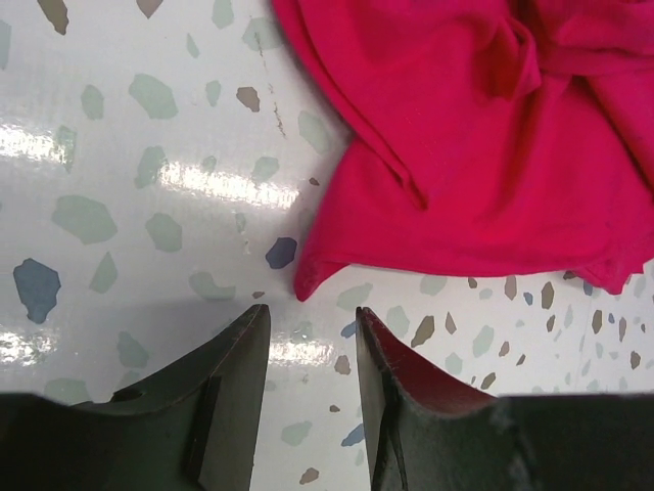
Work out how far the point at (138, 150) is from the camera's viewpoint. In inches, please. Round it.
I'd say 6 in.

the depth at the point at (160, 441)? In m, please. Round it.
Around 0.05 m.

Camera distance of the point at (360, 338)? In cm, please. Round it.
Close to 13 cm.

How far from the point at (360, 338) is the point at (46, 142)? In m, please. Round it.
Close to 0.12 m.

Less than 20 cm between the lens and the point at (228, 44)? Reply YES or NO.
YES

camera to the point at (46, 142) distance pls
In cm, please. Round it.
13 cm from the camera.

